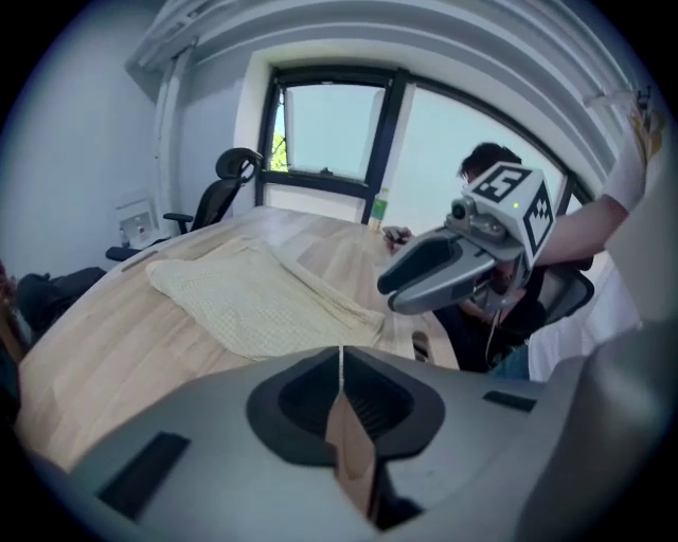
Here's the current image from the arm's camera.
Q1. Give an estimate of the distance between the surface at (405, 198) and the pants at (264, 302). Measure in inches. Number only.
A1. 44.0

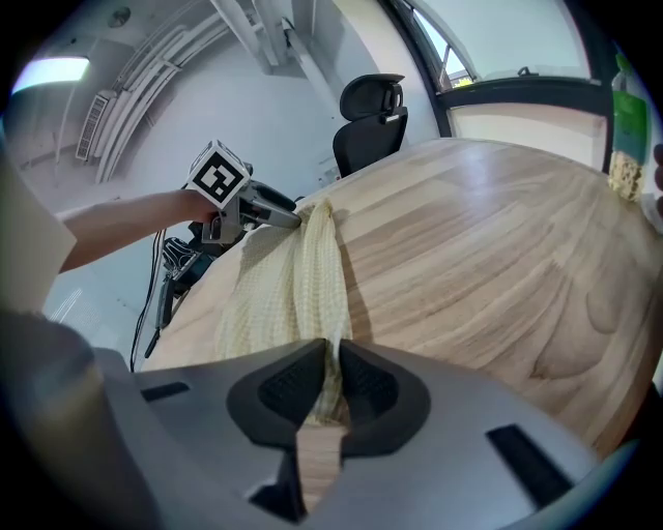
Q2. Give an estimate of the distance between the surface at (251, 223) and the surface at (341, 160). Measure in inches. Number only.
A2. 17.9

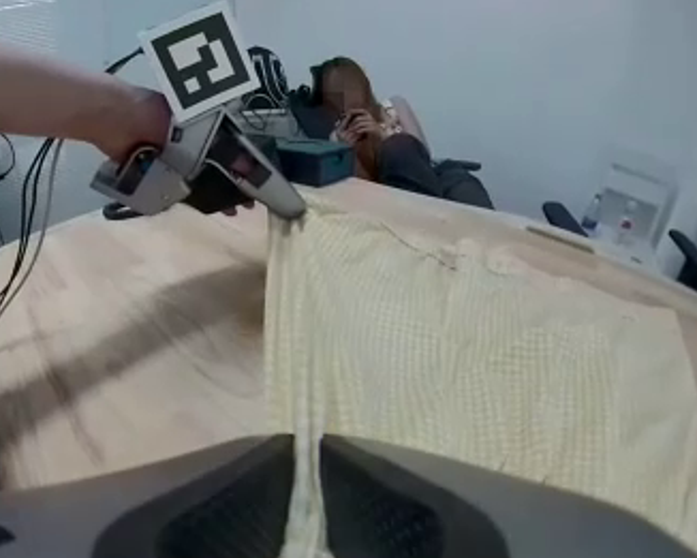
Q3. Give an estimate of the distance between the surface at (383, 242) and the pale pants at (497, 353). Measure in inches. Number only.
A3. 8.1

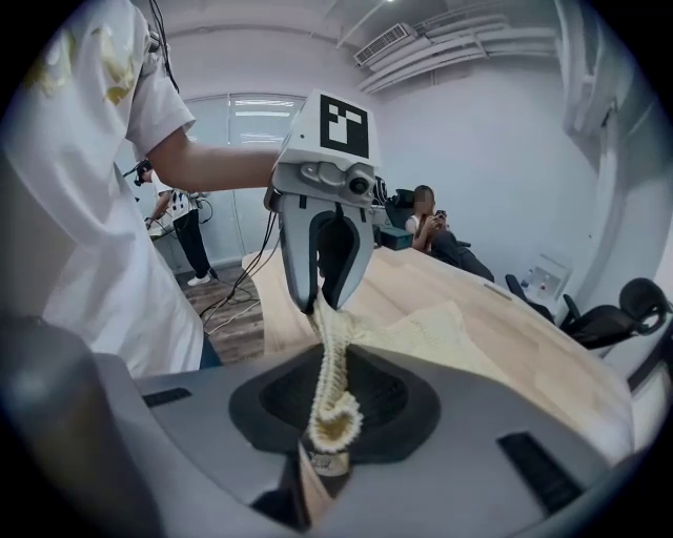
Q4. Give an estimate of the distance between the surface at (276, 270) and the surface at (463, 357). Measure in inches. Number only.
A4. 21.7

